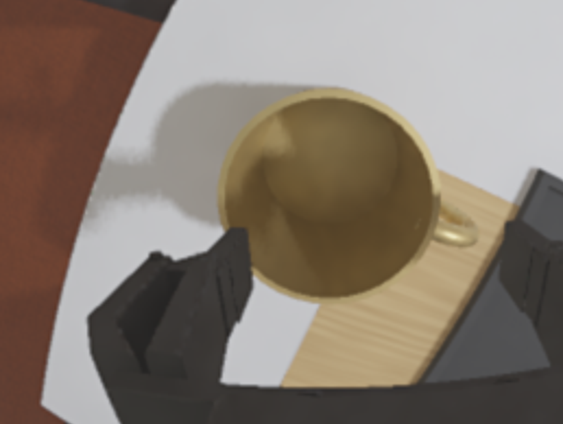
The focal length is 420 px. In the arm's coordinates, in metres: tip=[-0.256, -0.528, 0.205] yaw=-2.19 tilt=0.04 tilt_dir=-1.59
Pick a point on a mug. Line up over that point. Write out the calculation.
Mug: at (334, 197)
Where the gripper would land: (358, 179)
Offset right in the image ~ -0.014 m
Offset up in the image ~ -0.011 m
Image right, in the arm's axes = (cos(yaw), sin(yaw)) = (cos(-2.19), sin(-2.19)) = (-0.580, -0.814)
Image up, in the arm's axes = (-sin(yaw), cos(yaw)) = (0.814, -0.580)
Move = offset right * image right + offset up * image up = -0.014 * (-0.580, -0.814) + (-0.011) * (0.814, -0.580) = (-0.001, 0.018) m
New position = tip + move = (-0.256, -0.528) + (-0.001, 0.018) = (-0.257, -0.510) m
Distance to move = sqrt((-0.001)**2 + 0.018**2) = 0.018 m
Lined up to begin with (within 0.02 m)? 0.018 < 0.02, so yes
